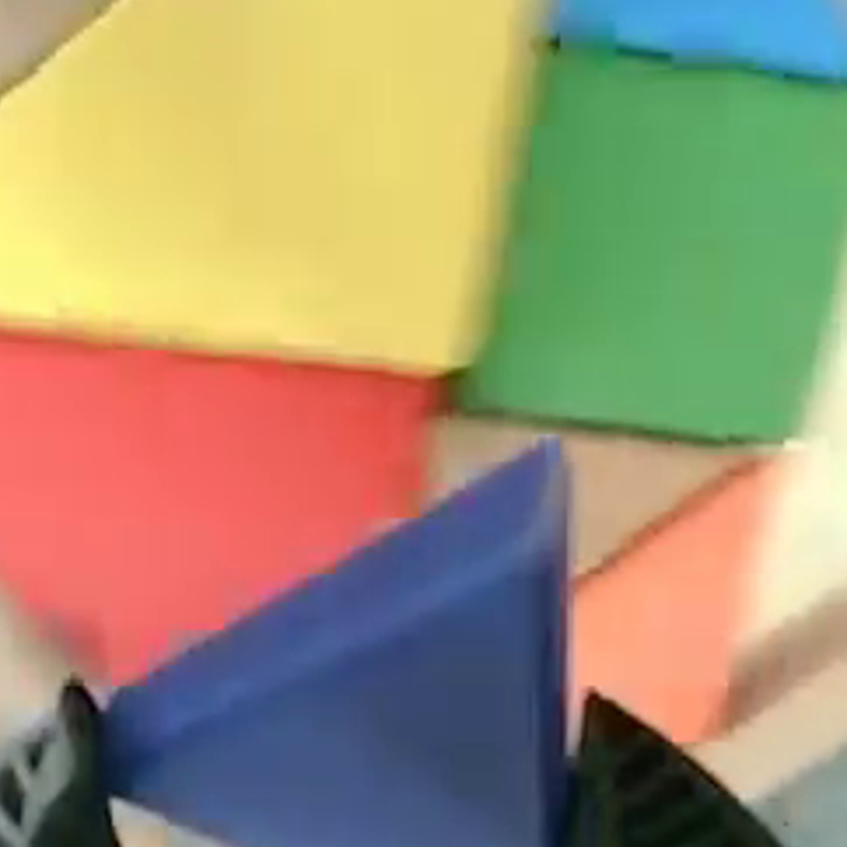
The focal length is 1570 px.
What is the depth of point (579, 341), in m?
0.168
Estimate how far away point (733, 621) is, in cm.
17.6
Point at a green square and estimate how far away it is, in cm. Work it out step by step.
Position in the image: (680, 222)
Opposite edges: (626, 427), (719, 68)
Span in pixels = √((719 - 626)² + (427 - 68)²) = 371 px
True span ≈ 3.7 cm
Depth = focal length · true span / span in pixels = 1570 · 3.7 / 371 = 15.7 cm
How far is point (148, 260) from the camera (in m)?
0.164
